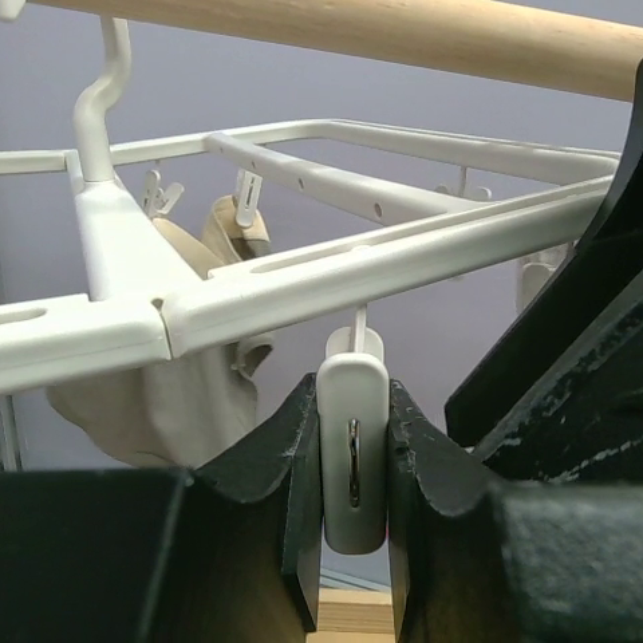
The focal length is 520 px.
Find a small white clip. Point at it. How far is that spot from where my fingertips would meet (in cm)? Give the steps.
Where the fingertips would meet: pixel (356, 394), depth ≈ 14.9 cm
Small white clip: pixel (351, 375), depth ≈ 10.6 cm
Forward = object depth - fingertip depth = 10.6 - 14.9 = -4.3 cm
Right of the fingertips ≈ -0.1 cm
Down from the fingertips ≈ -0.9 cm
Total distance = √(forward² + right² + down²) = √((-4.3)² + (-0.1)² + (-0.9)²) = 4.4 cm
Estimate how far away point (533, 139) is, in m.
0.489
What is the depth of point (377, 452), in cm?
11.1
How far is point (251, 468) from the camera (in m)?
0.083
